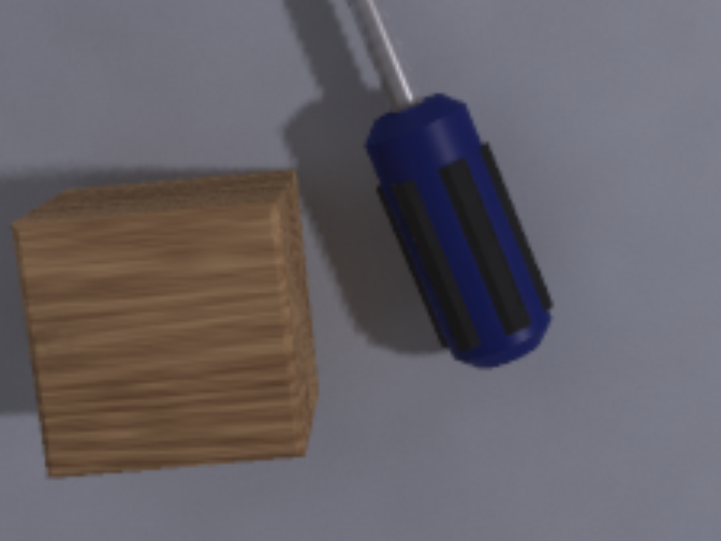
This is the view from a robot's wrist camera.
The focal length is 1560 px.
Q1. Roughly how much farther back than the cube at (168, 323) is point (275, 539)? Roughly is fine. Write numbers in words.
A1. Five centimetres

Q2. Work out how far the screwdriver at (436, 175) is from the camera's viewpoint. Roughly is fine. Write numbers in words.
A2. Twenty-four centimetres

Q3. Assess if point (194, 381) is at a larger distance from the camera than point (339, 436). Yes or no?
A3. No

